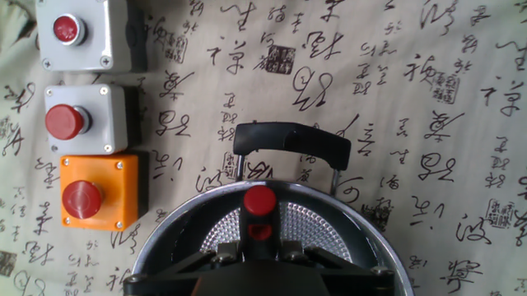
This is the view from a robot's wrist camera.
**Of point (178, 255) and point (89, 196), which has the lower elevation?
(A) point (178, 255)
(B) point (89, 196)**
(A) point (178, 255)

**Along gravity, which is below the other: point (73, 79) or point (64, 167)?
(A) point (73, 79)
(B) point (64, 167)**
(A) point (73, 79)

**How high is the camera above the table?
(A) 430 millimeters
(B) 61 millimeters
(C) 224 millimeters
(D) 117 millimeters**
(A) 430 millimeters

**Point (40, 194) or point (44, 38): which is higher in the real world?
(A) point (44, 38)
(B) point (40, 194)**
(A) point (44, 38)

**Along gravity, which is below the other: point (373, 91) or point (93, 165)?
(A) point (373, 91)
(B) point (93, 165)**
(A) point (373, 91)

